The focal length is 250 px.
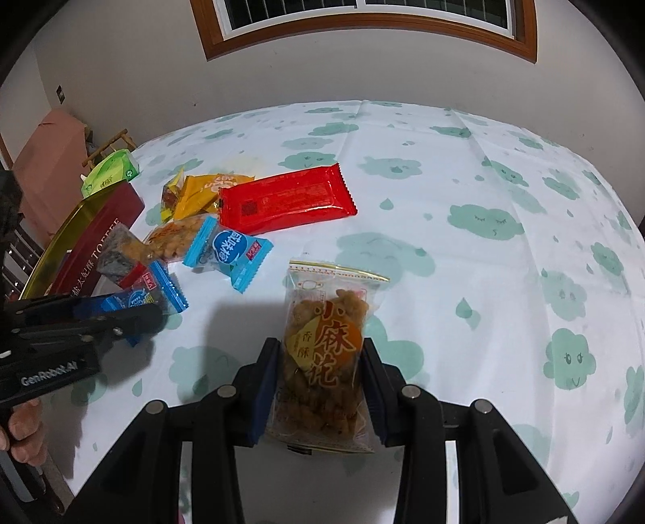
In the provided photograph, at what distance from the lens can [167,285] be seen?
0.506 ft

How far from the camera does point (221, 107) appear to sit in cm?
103.1

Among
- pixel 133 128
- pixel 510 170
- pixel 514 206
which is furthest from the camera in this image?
pixel 133 128

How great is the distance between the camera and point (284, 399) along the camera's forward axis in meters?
0.10

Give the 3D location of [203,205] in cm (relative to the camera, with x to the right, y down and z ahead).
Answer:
(-10.8, -6.9, 21.1)

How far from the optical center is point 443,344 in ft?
0.40

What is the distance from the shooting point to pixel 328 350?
10.3cm

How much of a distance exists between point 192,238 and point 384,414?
17.9 cm

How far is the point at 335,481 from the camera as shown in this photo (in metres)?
0.09

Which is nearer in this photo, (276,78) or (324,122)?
(324,122)

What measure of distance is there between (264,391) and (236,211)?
153 millimetres

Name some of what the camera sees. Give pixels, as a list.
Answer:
- wooden chair [109,144]
- pink-draped rack [48,161]

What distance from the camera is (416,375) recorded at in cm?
11.5

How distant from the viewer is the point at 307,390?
0.318 ft

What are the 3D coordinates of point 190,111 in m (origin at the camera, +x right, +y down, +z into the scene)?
(-0.739, -0.979, 1.060)

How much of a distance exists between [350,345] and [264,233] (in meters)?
0.12

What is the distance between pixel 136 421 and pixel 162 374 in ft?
0.31

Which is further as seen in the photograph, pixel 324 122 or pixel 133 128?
pixel 133 128
